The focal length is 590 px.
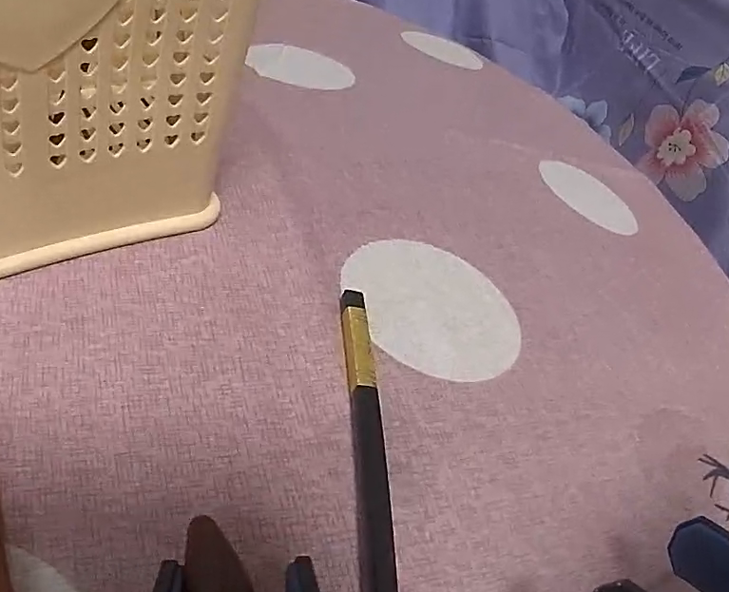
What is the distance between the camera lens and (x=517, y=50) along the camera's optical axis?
0.77 metres

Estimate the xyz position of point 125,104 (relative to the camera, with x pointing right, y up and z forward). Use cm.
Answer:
(-6.4, 5.7, 15.0)

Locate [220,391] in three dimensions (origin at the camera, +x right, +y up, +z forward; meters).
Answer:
(-0.039, -0.026, 0.155)

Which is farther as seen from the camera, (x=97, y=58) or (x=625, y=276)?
(x=625, y=276)

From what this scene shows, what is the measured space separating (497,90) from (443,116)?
0.364 ft

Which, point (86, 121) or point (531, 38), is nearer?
point (86, 121)

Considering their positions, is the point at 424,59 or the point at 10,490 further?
the point at 424,59

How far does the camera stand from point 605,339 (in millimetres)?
238

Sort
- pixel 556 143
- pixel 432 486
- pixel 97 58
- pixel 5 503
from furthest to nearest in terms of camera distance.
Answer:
pixel 556 143 > pixel 432 486 > pixel 97 58 > pixel 5 503

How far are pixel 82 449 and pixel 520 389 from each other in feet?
0.47

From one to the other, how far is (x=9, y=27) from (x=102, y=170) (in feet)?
0.19

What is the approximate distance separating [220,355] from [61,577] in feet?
0.26

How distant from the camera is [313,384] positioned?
16.7 centimetres

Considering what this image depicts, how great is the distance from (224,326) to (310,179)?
0.316ft

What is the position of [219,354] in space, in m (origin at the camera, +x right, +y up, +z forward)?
(-0.042, -0.017, 0.164)

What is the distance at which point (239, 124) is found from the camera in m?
0.26

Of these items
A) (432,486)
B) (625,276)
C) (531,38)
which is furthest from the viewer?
(531,38)

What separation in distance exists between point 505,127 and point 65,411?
1.067 ft

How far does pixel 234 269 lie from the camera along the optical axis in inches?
7.54

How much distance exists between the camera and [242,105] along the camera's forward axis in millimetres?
280

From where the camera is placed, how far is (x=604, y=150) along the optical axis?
422 mm

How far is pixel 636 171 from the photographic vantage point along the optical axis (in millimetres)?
419

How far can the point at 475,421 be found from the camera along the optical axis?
0.18m
